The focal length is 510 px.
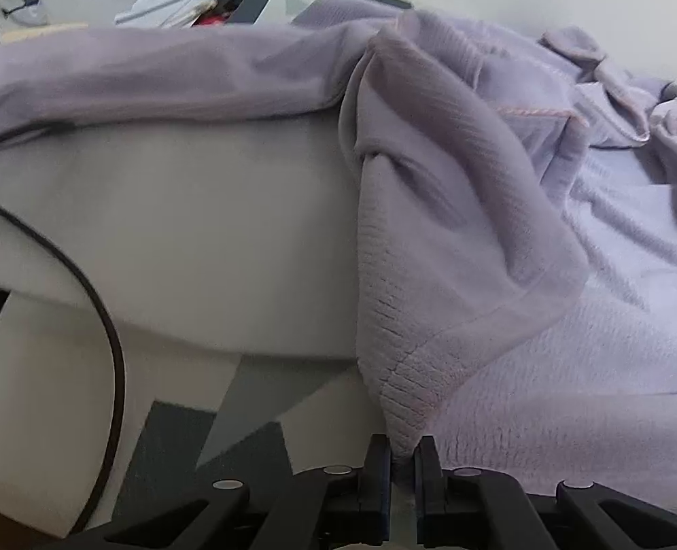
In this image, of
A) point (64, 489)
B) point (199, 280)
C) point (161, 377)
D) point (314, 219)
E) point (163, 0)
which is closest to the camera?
point (64, 489)

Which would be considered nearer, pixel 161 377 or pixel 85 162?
pixel 161 377

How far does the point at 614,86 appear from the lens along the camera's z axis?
427 mm

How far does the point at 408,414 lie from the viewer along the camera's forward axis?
148 mm

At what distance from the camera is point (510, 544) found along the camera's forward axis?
69mm

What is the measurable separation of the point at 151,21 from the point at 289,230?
34.0cm

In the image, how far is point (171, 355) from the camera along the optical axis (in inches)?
7.80

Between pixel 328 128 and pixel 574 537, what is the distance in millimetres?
291

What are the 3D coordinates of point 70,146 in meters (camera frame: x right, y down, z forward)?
(-0.153, -0.075, 0.255)

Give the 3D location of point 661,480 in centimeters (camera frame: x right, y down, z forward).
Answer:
(13.4, 8.5, 17.0)

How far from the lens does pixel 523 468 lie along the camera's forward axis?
0.162 m

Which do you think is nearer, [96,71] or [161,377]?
[161,377]

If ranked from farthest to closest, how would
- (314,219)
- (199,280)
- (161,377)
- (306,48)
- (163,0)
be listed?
(163,0) → (306,48) → (314,219) → (199,280) → (161,377)

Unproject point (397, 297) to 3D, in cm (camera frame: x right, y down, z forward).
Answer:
(2.0, 0.8, 17.2)

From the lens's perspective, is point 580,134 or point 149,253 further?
point 580,134

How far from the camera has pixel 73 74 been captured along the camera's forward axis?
0.260m

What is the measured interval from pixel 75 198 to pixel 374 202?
15.2 cm

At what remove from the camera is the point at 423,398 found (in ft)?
0.491

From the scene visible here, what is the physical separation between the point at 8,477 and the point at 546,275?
225mm

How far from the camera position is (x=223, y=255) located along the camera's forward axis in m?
0.236

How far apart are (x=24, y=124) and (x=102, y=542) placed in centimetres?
25.9

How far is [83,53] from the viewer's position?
0.940 feet

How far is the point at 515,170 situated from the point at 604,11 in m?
0.490
